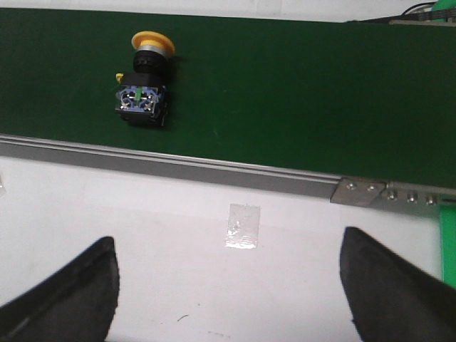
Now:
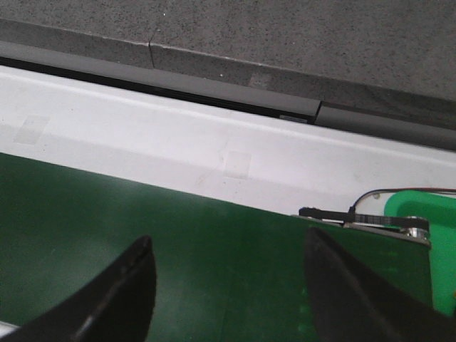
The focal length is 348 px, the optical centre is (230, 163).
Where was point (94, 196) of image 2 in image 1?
[117, 21]
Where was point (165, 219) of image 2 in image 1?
[189, 33]
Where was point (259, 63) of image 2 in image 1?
out of view
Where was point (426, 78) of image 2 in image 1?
out of view
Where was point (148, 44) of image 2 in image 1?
out of view
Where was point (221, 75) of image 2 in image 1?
out of view
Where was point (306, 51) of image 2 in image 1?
out of view
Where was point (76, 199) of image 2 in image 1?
[101, 27]
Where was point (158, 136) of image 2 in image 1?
out of view
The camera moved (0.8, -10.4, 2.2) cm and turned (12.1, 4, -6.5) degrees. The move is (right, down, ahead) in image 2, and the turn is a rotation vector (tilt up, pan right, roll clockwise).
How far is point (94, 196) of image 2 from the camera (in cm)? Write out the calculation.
Match in image 1: (117, 21)
Lens distortion: small
With the camera's turn undone = (117, 21) rotated by (-12.1, -4, 6.5) degrees = (110, 86)
Disparity in y = 86 - 196 = -110 px
Pixels from centre = 86 - 163 = -77 px
Depth = (focal length * move down - pixels from centre * move ahead) / disparity = (348 * (-10.4) - (-77) * 2.2) / (-110) = (-3619.2 - (-169.4)) / (-110) = -3449.8 / (-110) = 31.4 cm
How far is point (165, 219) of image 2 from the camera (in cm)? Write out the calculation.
Match in image 1: (189, 33)
Lens distortion: small
With the camera's turn undone = (189, 33) rotated by (-12.1, -4, 6.5) degrees = (177, 106)
Disparity in y = 106 - 219 = -113 px
Pixels from centre = 106 - 163 = -57 px
Depth = (focal length * move down - pixels from centre * move ahead) / disparity = (348 * (-10.4) - (-57) * 2.2) / (-113) = (-3619.2 - (-125.4)) / (-113) = -3493.8 / (-113) = 30.9 cm
